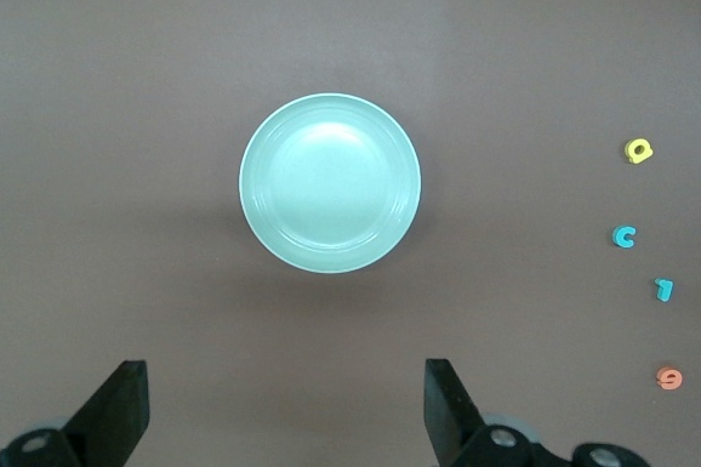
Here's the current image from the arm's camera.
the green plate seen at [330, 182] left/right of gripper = right
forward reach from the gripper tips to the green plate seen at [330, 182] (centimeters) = 37
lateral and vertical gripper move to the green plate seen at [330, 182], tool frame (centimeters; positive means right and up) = (3, 4)
